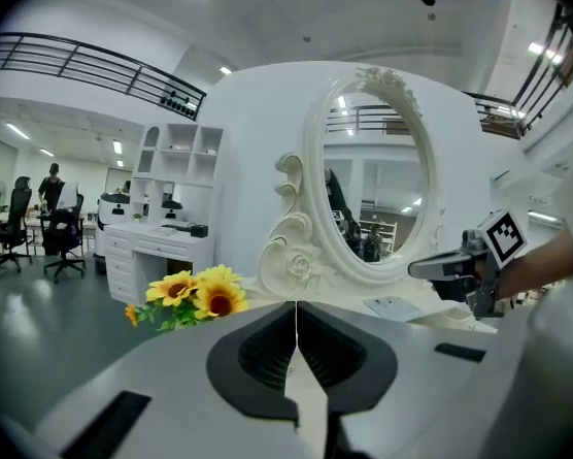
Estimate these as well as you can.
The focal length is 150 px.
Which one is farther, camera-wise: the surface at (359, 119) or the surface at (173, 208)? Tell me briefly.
Farther: the surface at (359, 119)
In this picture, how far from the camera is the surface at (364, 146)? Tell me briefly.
That's 2.56m.
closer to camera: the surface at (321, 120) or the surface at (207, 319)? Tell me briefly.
That's the surface at (207, 319).
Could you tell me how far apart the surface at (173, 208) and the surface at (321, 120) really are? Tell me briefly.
I get 2.58m.
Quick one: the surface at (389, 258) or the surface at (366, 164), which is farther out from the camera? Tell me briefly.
Farther: the surface at (366, 164)
